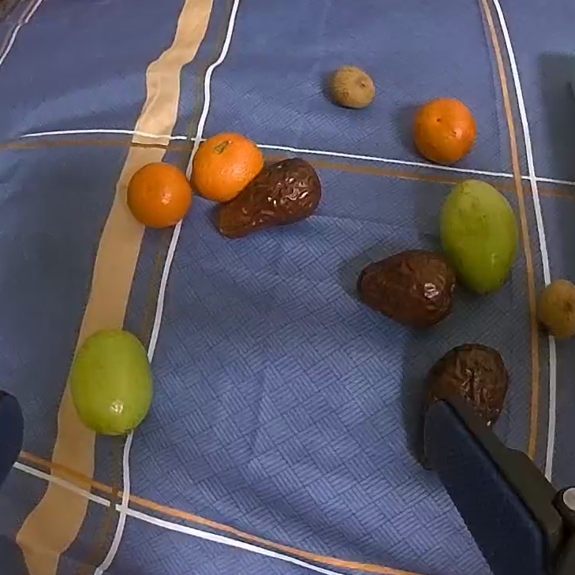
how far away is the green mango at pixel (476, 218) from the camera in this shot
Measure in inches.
approx. 7.7 inches
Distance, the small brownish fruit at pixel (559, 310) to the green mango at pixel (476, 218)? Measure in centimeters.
approx. 5.9 centimeters
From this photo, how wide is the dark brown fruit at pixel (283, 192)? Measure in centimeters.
approx. 2.8 centimeters
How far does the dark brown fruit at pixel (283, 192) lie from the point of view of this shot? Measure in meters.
approx. 0.236 meters
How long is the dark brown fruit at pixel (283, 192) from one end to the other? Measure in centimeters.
approx. 5.4 centimeters
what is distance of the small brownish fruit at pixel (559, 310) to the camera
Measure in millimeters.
approx. 178 millimeters
